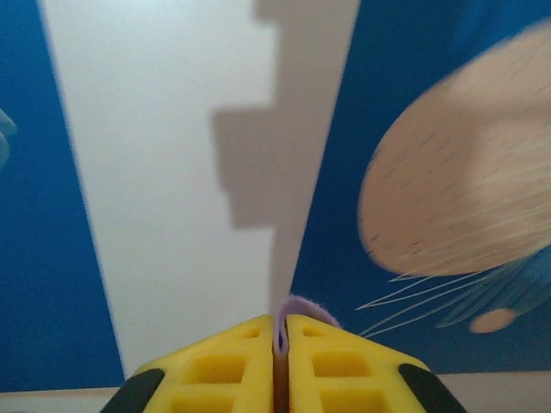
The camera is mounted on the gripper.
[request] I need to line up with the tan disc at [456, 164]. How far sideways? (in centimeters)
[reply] Probably 9.9 centimeters right.
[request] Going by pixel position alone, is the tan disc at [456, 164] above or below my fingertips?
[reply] The tan disc at [456, 164] appears above the fingertips in the photo.
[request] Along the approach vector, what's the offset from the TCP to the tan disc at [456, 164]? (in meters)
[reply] That'd be 0.112 meters.
